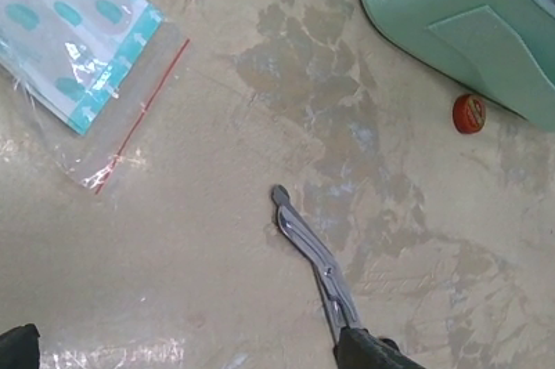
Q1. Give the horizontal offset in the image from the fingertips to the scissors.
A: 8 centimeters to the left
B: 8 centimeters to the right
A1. B

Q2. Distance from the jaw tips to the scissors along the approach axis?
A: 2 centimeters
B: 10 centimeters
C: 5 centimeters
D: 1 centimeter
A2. B

